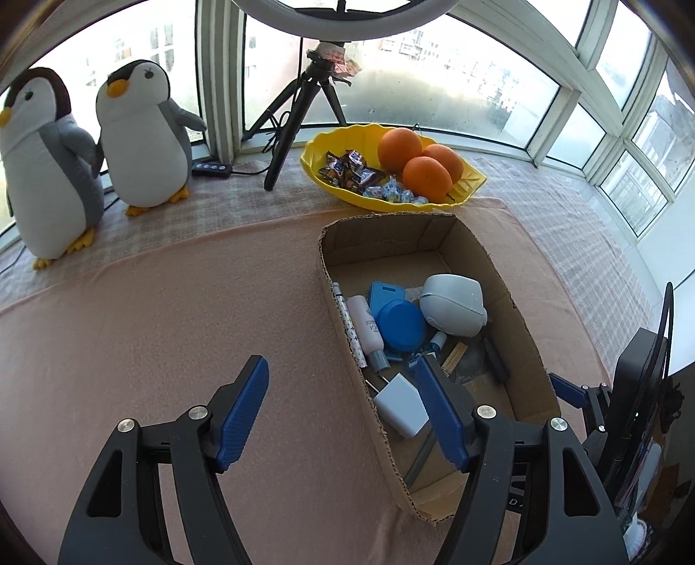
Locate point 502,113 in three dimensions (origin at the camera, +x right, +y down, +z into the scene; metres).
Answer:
(0.425, -0.465, 0.500)

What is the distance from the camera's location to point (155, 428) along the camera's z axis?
6.4 cm

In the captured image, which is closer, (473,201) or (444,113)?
(473,201)

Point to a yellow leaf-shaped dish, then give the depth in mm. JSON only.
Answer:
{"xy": [346, 141], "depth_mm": 383}

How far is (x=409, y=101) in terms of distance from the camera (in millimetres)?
426

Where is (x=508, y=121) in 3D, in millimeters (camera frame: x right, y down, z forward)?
(464, -467, 529)

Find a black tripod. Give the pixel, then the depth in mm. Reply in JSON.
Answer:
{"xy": [303, 108], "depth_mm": 280}

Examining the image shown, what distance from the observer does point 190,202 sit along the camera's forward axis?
0.31 meters

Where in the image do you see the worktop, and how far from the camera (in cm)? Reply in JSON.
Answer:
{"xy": [173, 313], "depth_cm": 23.0}

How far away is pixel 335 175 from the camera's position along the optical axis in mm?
326

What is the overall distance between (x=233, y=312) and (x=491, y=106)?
715 mm

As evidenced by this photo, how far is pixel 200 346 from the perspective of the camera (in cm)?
21.9

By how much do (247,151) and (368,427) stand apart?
0.42 metres

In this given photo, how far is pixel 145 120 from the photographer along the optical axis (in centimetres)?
19.8

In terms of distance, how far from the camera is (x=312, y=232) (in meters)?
0.31

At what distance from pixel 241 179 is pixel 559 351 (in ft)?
1.72

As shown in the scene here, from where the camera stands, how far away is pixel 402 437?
7.81 inches

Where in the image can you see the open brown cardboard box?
[393,451]

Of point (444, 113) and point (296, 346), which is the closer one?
point (296, 346)

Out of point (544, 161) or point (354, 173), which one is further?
point (544, 161)

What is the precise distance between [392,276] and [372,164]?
0.22 metres
